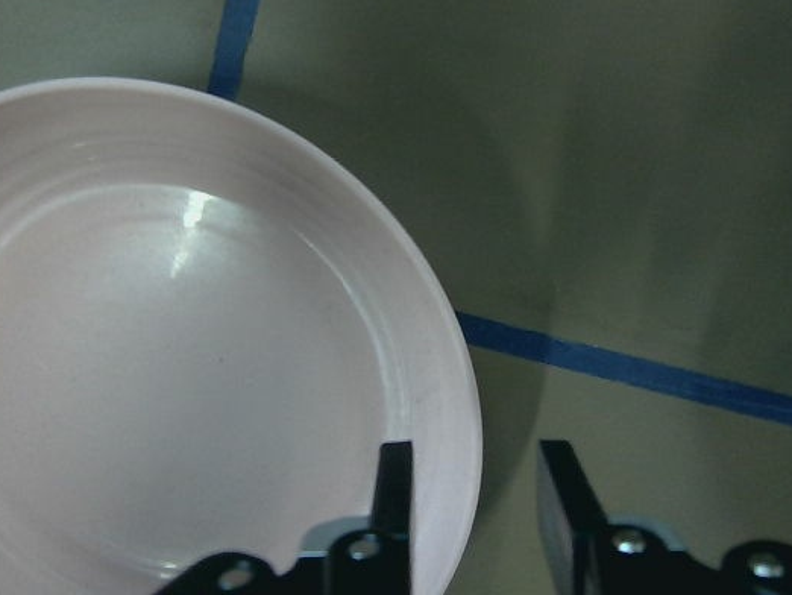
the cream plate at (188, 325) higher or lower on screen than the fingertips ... Higher.
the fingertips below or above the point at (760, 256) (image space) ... Below.
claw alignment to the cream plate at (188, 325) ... 9 centimetres left, 2 centimetres up.
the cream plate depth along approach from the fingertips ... 7 centimetres.
